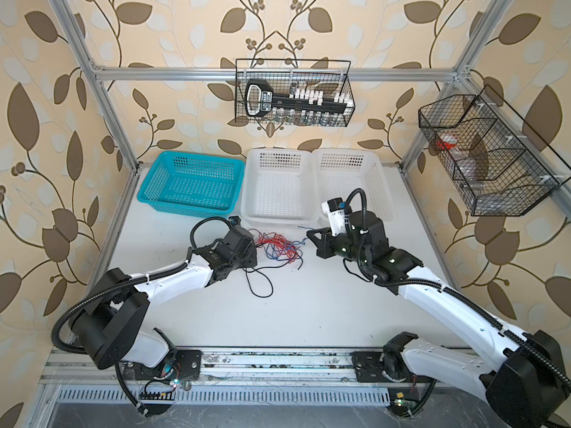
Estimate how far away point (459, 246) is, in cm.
94.7
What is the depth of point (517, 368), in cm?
38.6
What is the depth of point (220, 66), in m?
0.928
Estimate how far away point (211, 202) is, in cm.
109.6
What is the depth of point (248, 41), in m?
0.866
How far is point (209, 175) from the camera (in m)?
1.162
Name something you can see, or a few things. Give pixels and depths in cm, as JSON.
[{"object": "teal plastic basket", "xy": [203, 185], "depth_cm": 115.8}, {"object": "black tool with vials", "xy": [297, 105], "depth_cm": 85.8}, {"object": "red capped container", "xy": [448, 141], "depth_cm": 81.7}]
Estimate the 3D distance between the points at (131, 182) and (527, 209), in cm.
130.1
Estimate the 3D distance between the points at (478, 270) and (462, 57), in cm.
65.8
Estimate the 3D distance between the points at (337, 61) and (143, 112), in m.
0.711
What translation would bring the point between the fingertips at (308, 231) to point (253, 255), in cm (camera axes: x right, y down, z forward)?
-15.3, 6.3, -0.9
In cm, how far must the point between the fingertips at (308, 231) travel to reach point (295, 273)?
18.5
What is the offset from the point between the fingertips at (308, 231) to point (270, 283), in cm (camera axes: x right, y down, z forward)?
-9.9, 17.6, 9.7
